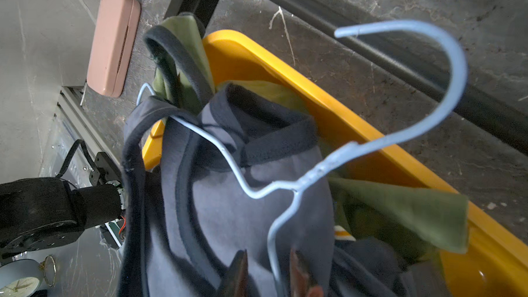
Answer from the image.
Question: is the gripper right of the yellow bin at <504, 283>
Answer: No

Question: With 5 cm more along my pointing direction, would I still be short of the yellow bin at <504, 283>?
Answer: No

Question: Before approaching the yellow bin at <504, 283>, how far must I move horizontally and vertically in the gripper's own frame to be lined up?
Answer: Right by 17.1 cm and down by 6.0 cm

